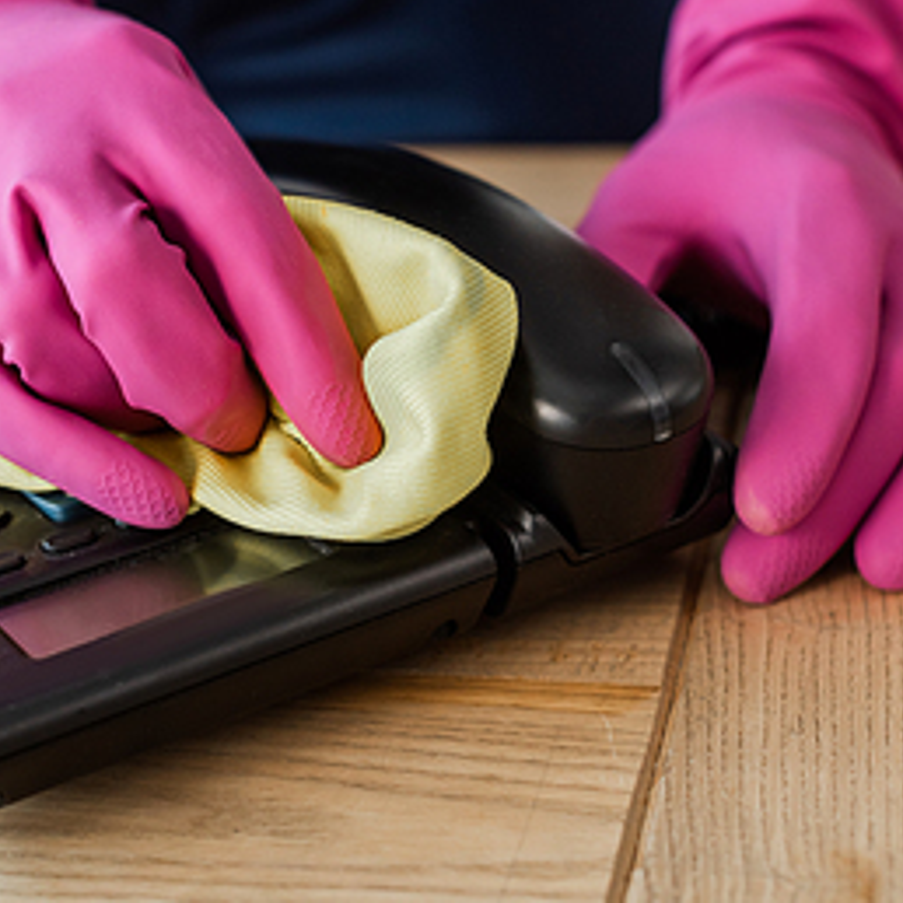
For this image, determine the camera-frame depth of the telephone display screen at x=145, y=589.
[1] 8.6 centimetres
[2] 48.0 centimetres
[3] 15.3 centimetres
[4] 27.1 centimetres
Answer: [2] 48.0 centimetres
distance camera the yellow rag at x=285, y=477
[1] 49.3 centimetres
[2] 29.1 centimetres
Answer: [1] 49.3 centimetres
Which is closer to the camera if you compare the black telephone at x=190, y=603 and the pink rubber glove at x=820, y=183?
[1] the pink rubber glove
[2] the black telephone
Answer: [2] the black telephone
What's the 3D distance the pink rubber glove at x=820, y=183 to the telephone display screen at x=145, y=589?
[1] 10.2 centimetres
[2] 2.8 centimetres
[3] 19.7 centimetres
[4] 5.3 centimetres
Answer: [3] 19.7 centimetres
